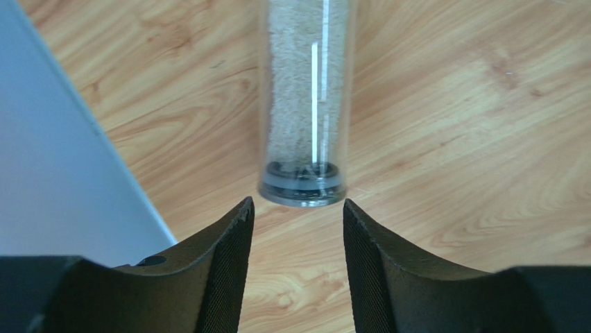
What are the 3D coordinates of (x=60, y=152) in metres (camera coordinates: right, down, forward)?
(-0.230, -0.016, 0.284)

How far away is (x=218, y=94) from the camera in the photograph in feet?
0.830

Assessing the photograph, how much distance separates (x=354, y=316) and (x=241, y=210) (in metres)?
0.061

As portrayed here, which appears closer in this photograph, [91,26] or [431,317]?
[431,317]

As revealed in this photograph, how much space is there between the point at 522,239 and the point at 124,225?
1.231 ft

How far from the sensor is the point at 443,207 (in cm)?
26.0

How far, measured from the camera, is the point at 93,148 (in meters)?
0.280

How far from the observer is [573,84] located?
0.222 meters

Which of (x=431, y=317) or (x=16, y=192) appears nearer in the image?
(x=431, y=317)

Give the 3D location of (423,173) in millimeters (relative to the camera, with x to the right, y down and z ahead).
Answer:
(104, 4, 254)

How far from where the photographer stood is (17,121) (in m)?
0.275

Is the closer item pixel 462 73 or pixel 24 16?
pixel 462 73

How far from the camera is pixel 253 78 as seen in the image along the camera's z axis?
0.247 m

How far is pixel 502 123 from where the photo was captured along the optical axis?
0.772 feet

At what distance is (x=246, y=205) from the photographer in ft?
0.442

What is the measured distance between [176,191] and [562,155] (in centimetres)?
33.2

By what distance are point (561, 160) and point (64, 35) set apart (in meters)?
0.426
